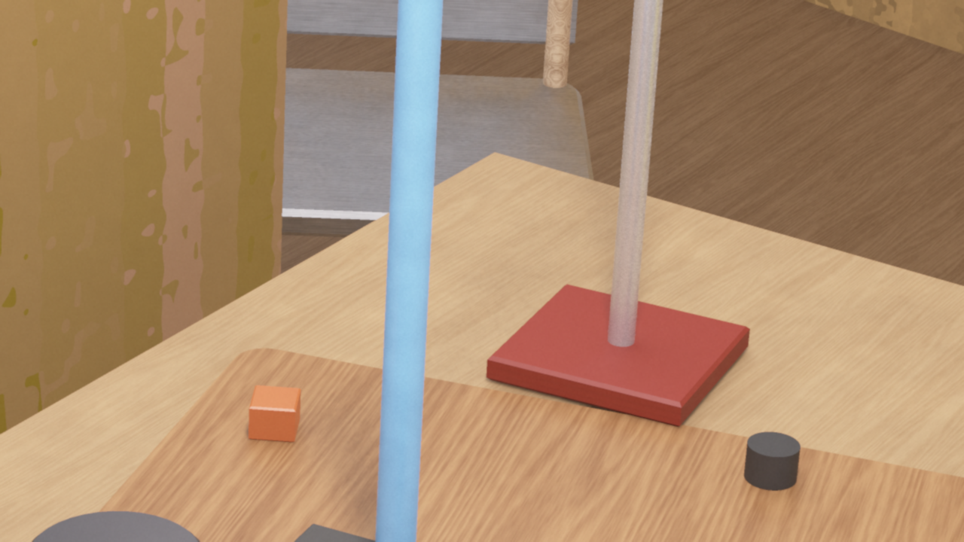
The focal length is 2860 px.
**please estimate depth for the cap @ (772,461)
(Unit: meters)**
The distance from the camera to the cap @ (772,461) comes out to 1.47 m.

**is the block @ (274,413) further away than 0.6 m from cam
Yes or no?**
yes

**quick check: pixel (639,405) or pixel (764,226) closer to cam?**
Between pixel (639,405) and pixel (764,226), the one more in the foreground is pixel (639,405).

**Taking 1 m as the threshold, is pixel (93,38) beyond it from the camera? Yes or no?**
yes

**Has pixel (5,162) got more than 3 m of space between it and the camera? Yes or no?**
no

**Give me the range from the camera to pixel (456,382). (Unit: meters)**
Pixel (456,382) is at a depth of 1.57 m.

**Where along the depth axis is pixel (508,350), counting from the camera? (Unit: meters)**
The image puts pixel (508,350) at a depth of 1.57 m.

